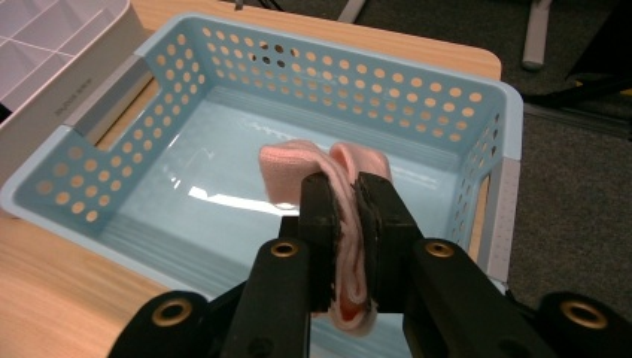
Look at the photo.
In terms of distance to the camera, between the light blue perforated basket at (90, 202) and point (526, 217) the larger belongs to point (526, 217).
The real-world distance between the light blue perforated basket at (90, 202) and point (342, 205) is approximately 24.3cm.
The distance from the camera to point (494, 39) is 130.3cm.
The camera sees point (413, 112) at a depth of 27.5cm.
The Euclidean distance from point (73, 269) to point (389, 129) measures 29.4cm.
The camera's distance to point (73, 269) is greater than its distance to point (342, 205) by 16.2cm.
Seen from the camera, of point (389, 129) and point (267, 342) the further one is point (389, 129).
